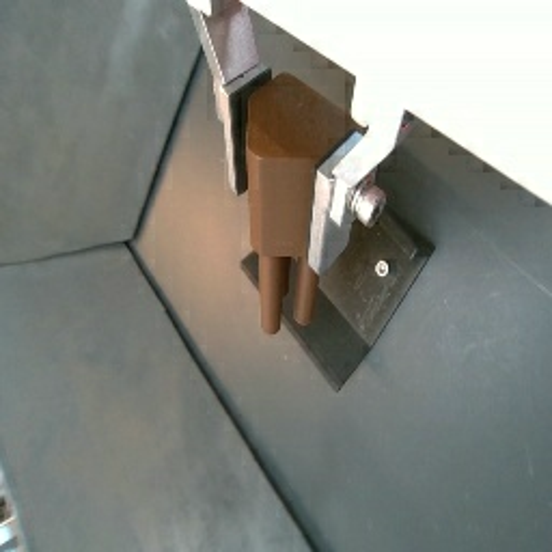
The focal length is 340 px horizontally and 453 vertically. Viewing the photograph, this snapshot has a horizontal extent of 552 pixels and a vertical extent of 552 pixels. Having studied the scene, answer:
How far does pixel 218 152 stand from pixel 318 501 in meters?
0.282

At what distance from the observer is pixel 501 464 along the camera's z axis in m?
0.235

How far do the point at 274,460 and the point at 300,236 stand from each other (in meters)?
0.258

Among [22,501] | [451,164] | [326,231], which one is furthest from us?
[22,501]

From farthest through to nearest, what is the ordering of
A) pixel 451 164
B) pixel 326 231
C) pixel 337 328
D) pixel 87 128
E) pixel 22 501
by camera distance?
pixel 87 128
pixel 22 501
pixel 337 328
pixel 451 164
pixel 326 231

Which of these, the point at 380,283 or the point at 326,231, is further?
the point at 380,283

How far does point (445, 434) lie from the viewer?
0.254 m

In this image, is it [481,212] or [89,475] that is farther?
[89,475]

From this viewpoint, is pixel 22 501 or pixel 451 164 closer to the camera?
pixel 451 164

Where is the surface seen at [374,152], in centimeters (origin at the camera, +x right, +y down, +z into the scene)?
(3.1, -2.8, 10.0)

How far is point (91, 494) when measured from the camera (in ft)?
1.091

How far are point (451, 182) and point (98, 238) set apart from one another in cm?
40.7

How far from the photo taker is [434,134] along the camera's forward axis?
250 mm

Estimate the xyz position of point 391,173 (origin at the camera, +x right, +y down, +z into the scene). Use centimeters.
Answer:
(9.7, -6.1, 26.8)

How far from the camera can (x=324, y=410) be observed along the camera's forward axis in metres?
0.309

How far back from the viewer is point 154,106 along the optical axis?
38.1cm

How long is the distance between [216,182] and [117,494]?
260 mm

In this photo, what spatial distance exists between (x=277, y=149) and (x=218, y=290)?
269 millimetres

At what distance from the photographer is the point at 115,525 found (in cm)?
32.1

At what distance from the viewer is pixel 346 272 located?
11.17 inches

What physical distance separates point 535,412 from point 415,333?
8.3 centimetres

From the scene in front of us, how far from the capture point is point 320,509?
0.315m

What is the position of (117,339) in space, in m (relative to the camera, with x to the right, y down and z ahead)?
(-0.180, 0.057, 0.396)
